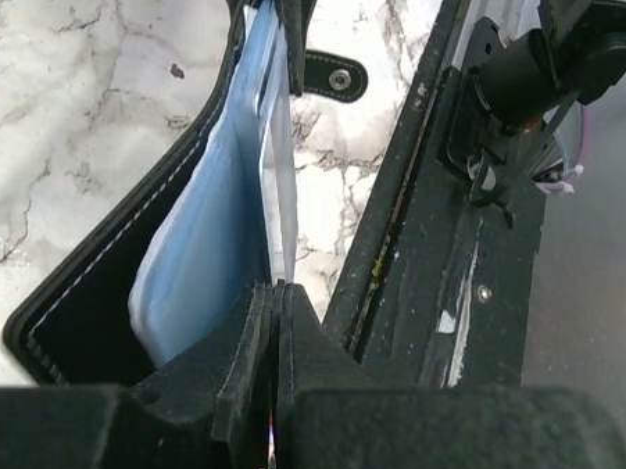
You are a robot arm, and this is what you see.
Query: how about pixel (469, 385), is it farther than 70 centimetres from the camera
Result: No.
Query: Estimate the distance between the camera and pixel (614, 367). Tell me briefly.
Result: About 44.0 centimetres.
Query: What's the depth of pixel (60, 99) in this frame? Tell me briefly.
Result: Looks like 25.7 centimetres.
Query: How far away does pixel (272, 299) sit from the point where this was shot? Tell me briefly.
Result: About 12.5 centimetres.
